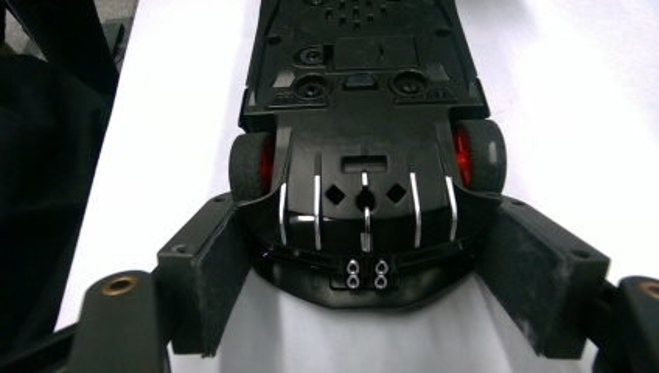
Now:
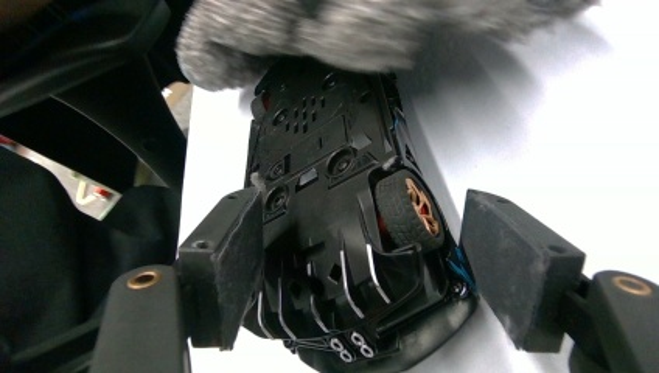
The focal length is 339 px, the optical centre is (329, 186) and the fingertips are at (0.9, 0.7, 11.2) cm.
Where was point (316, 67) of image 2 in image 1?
out of view
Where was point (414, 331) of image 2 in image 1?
[417, 275]
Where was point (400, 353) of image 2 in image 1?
[400, 291]
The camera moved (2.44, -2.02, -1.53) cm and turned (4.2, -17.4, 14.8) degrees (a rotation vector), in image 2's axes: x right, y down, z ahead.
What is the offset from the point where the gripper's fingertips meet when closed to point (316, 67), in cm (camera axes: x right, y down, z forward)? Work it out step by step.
In image 1: out of view, so can't triangulate
Depth ≈ 14.5 cm
Right of the camera = (x - centre x) · depth / focal length = (316 - 329) · 14.5 / 339 = -0.6 cm
Down from the camera = (y - centre y) · depth / focal length = (67 - 186) · 14.5 / 339 = -5.1 cm
From the fingertips = (right, down, depth) - fingertips = (-0.6, -5.1, 14.5) - (0.9, 0.7, 11.2) = (-1.5, -5.8, 3.3) cm
Between the fingers? no
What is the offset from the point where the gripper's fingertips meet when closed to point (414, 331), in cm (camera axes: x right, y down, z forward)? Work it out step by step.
In image 1: (417, 275)
Lens distortion: small
With the camera's turn undone = (417, 275) rotated by (-4.2, 17.4, -14.8) degrees = (571, 273)
Disparity in x = 571 - 414 = 157 px
Pixels from centre = 571 - 329 = 242 px
Depth = (focal length · move right - pixels from centre · move ahead) / disparity = (339 · 2.44 - 242 · (-1.53)) / 157 = (827.16 - (-370.26)) / 157 = 1197.42 / 157 = 7.6 cm
Right of the camera = (x - centre x) · depth / focal length = (414 - 329) · 7.6 / 339 = 1.9 cm
Down from the camera = (y - centre y) · depth / focal length = (331 - 186) · 7.6 / 339 = 3.3 cm
From the fingertips = (right, down, depth) - fingertips = (1.9, 3.3, 7.6) - (0.9, 0.7, 11.2) = (1.0, 2.6, -3.6) cm
Between the fingers? maybe
